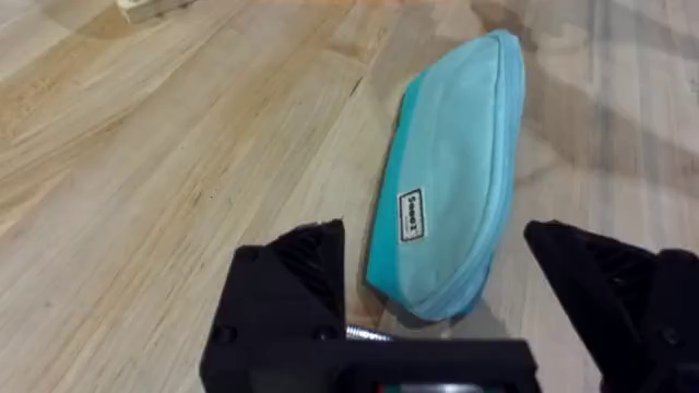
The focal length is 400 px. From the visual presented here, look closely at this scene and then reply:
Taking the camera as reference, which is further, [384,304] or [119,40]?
[119,40]

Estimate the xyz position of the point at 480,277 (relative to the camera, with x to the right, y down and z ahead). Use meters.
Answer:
(0.078, 0.045, 0.233)

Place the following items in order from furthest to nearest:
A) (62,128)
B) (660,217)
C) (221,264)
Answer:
1. (660,217)
2. (62,128)
3. (221,264)

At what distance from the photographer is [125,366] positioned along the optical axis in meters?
0.21

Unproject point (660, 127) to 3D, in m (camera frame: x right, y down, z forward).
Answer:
(0.331, -0.077, 0.418)

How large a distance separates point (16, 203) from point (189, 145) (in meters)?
0.11

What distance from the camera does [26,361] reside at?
20.5 centimetres

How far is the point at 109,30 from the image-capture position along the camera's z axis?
0.34m

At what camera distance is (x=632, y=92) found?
17.45 inches

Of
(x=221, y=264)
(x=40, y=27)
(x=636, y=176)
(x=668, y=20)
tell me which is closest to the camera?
(x=221, y=264)

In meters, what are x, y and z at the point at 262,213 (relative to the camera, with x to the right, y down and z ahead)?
(-0.058, 0.009, 0.275)

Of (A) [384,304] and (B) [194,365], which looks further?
(A) [384,304]

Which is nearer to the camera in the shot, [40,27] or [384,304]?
[384,304]

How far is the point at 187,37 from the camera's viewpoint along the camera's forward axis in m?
0.35

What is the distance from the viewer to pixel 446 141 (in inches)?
9.89

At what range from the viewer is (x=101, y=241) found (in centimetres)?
24.4

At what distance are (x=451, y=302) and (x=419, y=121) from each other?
0.13m

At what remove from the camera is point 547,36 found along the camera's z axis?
1.539ft

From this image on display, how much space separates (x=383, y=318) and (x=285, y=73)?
0.23 metres

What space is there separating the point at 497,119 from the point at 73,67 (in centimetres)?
31.7

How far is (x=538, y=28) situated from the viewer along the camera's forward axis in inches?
18.66

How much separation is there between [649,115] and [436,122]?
310 millimetres

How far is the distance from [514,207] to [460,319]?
0.368ft
